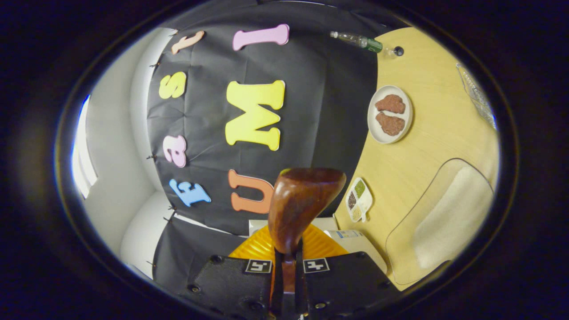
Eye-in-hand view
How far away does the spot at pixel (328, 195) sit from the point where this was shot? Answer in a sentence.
In this image, the depth of the spot at pixel (328, 195) is roughly 6.6 centimeters.
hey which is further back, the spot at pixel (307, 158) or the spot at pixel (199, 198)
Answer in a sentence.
Between the spot at pixel (307, 158) and the spot at pixel (199, 198), the more distant from the lens is the spot at pixel (199, 198).
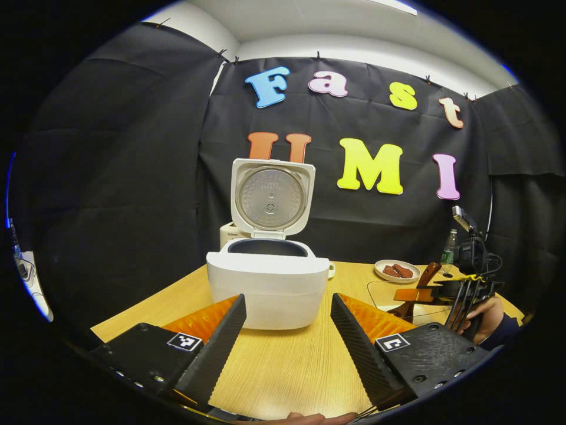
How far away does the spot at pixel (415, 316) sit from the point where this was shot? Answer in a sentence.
In this image, the depth of the spot at pixel (415, 316) is roughly 30.8 centimeters.
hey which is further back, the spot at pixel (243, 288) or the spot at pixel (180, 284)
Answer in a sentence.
Between the spot at pixel (243, 288) and the spot at pixel (180, 284), the more distant from the lens is the spot at pixel (180, 284).
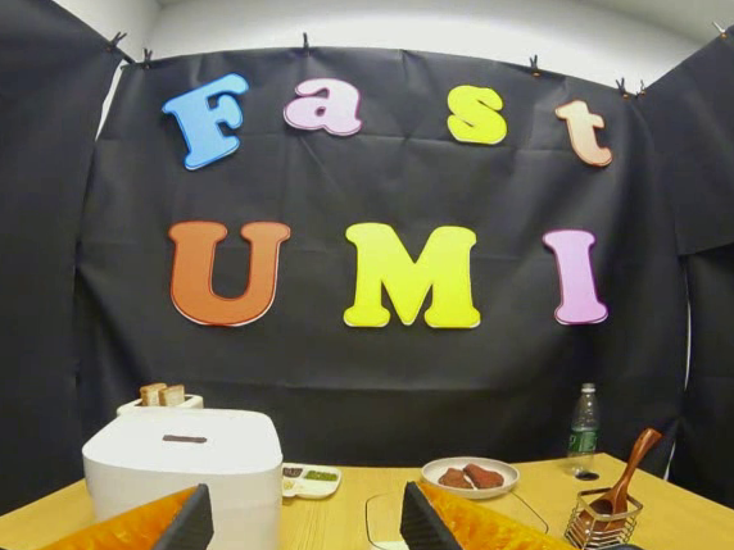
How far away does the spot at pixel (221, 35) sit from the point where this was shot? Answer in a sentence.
In this image, the depth of the spot at pixel (221, 35) is roughly 116.8 centimeters.
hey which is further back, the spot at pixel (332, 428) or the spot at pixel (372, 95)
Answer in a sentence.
Between the spot at pixel (332, 428) and the spot at pixel (372, 95), the more distant from the lens is the spot at pixel (372, 95).
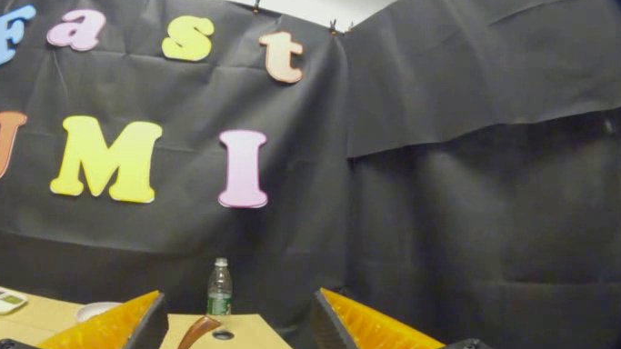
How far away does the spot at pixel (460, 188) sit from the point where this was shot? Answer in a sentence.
In this image, the depth of the spot at pixel (460, 188) is roughly 76.0 centimeters.
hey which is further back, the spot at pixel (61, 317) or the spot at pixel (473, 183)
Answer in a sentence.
Between the spot at pixel (61, 317) and the spot at pixel (473, 183), the more distant from the lens is the spot at pixel (473, 183).
